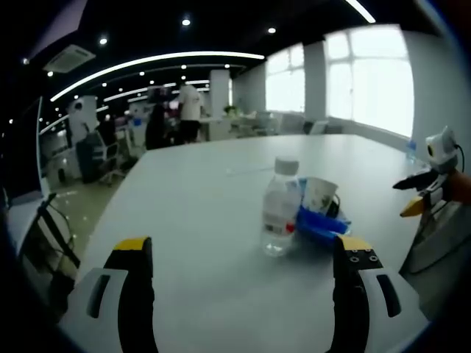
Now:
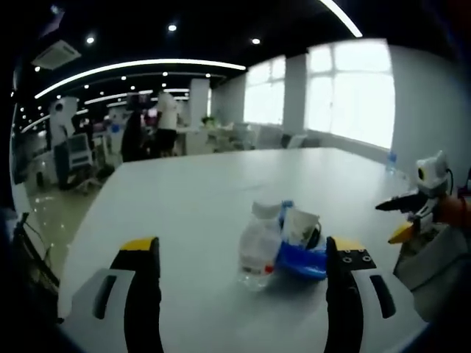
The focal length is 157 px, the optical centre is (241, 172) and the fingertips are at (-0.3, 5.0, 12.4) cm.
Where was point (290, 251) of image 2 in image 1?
[310, 215]
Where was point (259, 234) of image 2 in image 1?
[281, 193]
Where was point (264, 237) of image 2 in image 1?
[285, 196]
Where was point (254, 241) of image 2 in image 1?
[276, 200]
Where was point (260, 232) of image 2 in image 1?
[281, 191]
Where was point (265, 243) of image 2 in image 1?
[286, 202]
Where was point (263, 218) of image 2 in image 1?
[285, 173]
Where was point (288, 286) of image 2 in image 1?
[307, 251]
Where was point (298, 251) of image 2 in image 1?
[318, 217]
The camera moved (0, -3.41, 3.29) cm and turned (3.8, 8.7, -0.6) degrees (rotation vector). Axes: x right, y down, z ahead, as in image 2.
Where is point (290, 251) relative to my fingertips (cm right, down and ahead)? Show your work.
Match in image 1: (310, 215)
Lens distortion: too large to triangulate
Depth ~ 22.9 cm
Right of the camera ~ 8.2 cm
Down from the camera ~ 13.1 cm
From the fingertips = (right, down, depth) - fingertips = (8.2, 13.1, 22.9) - (-0.3, 5.0, 12.4) = (8.5, 8.1, 10.5) cm
Between the fingers? no
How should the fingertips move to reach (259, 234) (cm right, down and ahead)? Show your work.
Match in image 1: (281, 193)
Lens distortion: too large to triangulate
Depth ~ 16.8 cm
Right of the camera ~ 2.0 cm
Down from the camera ~ 7.0 cm
From the fingertips = (right, down, depth) - fingertips = (2.0, 7.0, 16.8) - (-0.3, 5.0, 12.4) = (2.3, 2.0, 4.4) cm
Between the fingers? no
